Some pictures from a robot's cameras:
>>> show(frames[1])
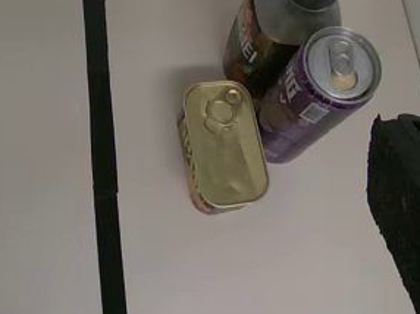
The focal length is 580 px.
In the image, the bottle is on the right.
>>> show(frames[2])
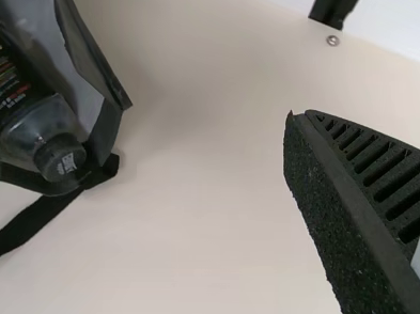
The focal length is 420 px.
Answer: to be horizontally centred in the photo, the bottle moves right.
